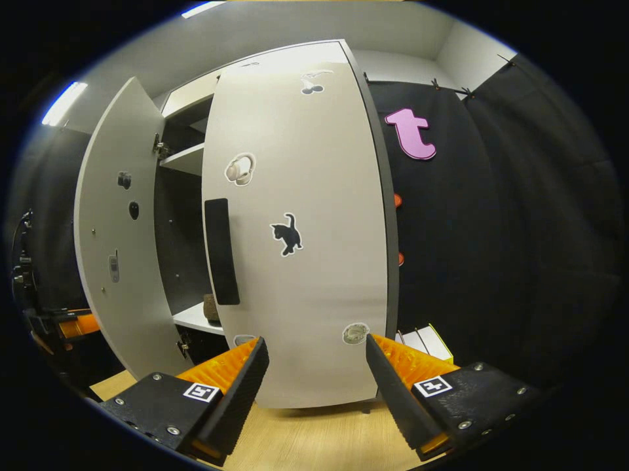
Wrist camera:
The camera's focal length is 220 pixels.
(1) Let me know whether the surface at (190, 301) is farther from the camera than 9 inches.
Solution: yes
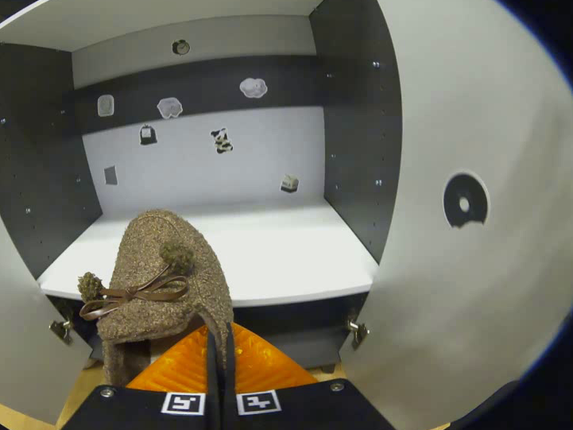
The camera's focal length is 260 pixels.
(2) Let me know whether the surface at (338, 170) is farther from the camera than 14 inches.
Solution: yes
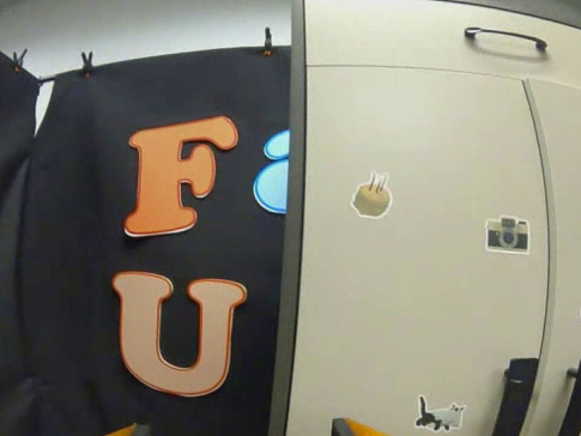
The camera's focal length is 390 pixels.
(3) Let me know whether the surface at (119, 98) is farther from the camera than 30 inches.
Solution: yes
